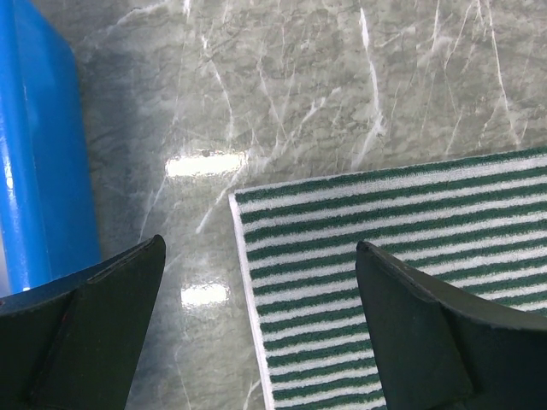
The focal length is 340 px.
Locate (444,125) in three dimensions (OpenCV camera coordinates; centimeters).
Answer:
(14.8, -7.0, 28.4)

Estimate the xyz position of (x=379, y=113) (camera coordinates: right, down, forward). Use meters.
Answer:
(0.090, -0.079, 0.280)

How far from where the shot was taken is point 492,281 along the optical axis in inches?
11.68

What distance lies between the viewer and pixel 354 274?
29.0cm

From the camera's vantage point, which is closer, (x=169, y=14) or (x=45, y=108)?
(x=45, y=108)

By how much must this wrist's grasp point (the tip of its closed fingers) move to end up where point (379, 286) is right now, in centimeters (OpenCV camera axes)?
(4.4, 1.0, -3.3)

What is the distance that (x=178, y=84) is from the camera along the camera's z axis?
269 millimetres

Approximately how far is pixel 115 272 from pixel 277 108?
0.675 ft

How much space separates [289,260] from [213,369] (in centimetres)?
11.9

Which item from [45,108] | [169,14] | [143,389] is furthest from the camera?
[143,389]

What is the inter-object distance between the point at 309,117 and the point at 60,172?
0.608 ft

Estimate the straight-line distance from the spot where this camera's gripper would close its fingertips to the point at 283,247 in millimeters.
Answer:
138

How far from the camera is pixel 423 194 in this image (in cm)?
28.7

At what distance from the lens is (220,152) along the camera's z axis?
27.6cm

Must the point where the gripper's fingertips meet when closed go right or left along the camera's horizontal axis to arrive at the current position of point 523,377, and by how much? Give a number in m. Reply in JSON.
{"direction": "right", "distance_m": 0.047}

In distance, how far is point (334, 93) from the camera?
0.907 ft

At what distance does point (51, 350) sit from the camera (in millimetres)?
75

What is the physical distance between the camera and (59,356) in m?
0.078

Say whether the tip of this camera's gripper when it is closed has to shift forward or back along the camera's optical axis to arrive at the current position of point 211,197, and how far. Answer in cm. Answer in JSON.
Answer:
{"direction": "forward", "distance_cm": 13.0}

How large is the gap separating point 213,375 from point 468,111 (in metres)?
0.320

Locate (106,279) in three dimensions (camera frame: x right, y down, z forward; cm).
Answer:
(-4.9, 2.2, 9.9)

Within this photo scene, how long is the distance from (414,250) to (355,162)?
0.305 feet

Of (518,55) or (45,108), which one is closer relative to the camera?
(45,108)

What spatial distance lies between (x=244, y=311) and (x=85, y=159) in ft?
0.587

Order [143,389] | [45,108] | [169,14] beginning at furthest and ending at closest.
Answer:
[143,389]
[169,14]
[45,108]

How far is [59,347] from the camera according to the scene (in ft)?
0.254
